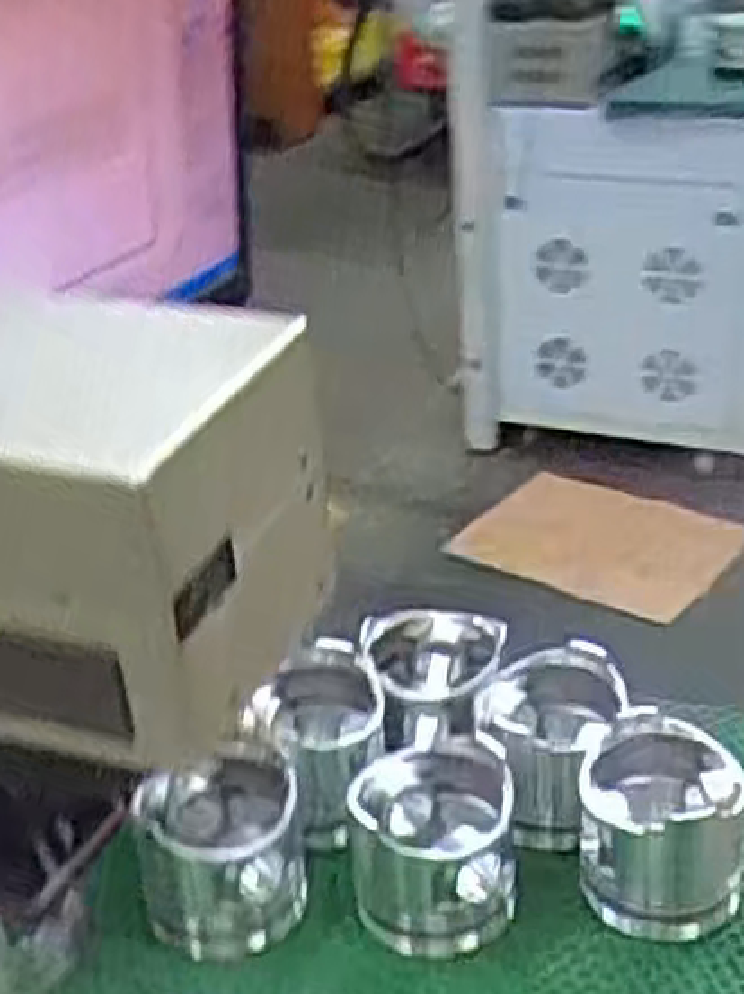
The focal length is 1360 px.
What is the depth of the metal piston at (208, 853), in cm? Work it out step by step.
Edges: (244, 746), (242, 958)
Real span ≈ 12.0 cm
Span in pixels = √((244 − 242)² + (958 − 746)²) = 212 px
Depth = focal length × real span ÷ span in pixels = 1360 × 12.0 ÷ 212 = 77.0 cm
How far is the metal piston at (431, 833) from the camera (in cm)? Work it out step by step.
Edges: (439, 736), (439, 959)
Real span ≈ 12.6 cm
Span in pixels = 959 − 736 = 223 px
Depth = focal length × real span ÷ span in pixels = 1360 × 12.6 ÷ 223 = 76.8 cm
